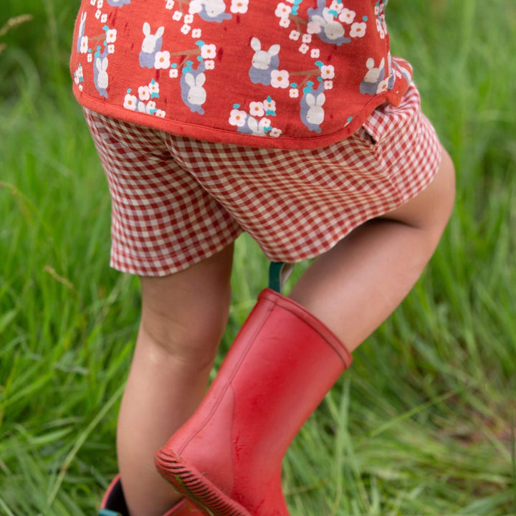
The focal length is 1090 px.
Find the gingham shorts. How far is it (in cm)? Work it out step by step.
Pixel: (256, 188)
Edges: (113, 206), (437, 165)
Apparent size = √((437 - 113)² + (206 - 165)²) = 327 px
True size ≈ 29.0 cm
Depth = focal length · true size / apparent size = 1090 · 29.0 / 327 = 96.7 cm
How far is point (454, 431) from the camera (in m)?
1.375
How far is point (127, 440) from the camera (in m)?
1.098
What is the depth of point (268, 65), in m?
0.850
